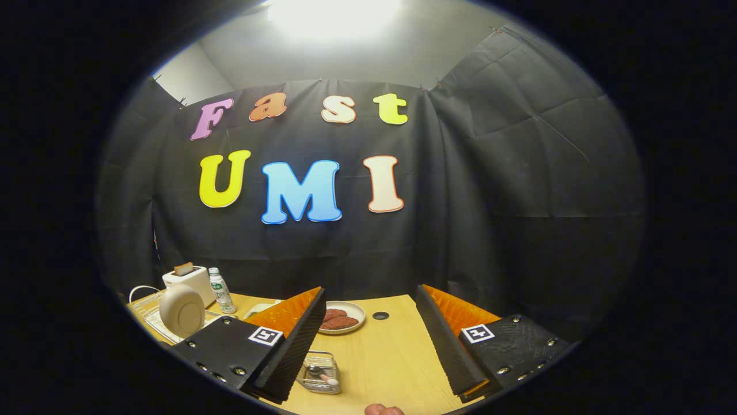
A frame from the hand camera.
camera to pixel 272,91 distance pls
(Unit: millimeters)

~778 mm.

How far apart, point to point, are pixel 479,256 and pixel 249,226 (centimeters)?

~104.3 cm.

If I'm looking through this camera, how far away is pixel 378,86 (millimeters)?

~935 mm.

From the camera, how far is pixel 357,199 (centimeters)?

~83.8 cm.

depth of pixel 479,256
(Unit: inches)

~29.0 in.

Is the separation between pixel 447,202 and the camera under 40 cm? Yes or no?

No.

